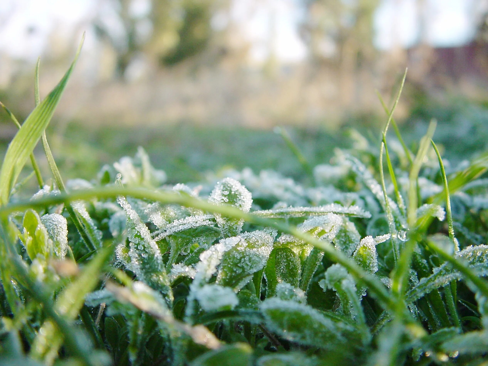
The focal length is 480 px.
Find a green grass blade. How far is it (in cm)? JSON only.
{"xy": [412, 214], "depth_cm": 9.0}
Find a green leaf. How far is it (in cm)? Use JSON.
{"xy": [304, 324], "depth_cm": 9.5}
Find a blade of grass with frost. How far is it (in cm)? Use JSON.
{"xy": [59, 180], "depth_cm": 11.5}
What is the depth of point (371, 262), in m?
0.114
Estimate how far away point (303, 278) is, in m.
0.116
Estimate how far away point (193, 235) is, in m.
0.118
